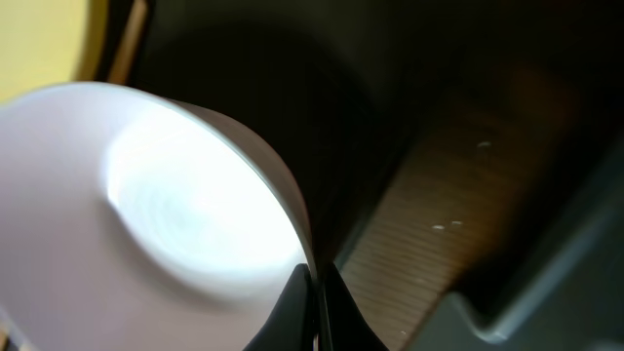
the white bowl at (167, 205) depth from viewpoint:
0.13 m
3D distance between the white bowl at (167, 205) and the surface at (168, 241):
0.02 m
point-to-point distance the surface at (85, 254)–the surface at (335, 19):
0.14 m
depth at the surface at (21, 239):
0.11 m
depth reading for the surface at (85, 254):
0.13 m
